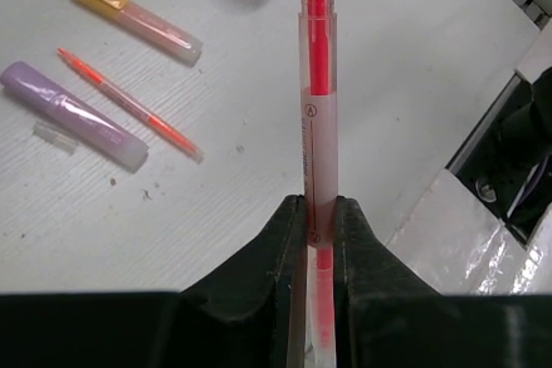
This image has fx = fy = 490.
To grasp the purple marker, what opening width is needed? Approx. 2.3 centimeters
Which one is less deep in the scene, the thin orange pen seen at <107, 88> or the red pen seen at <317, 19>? The red pen
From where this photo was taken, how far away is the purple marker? Approx. 36.9 centimeters
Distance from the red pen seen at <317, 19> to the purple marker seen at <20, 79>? Approx. 34.4 centimeters
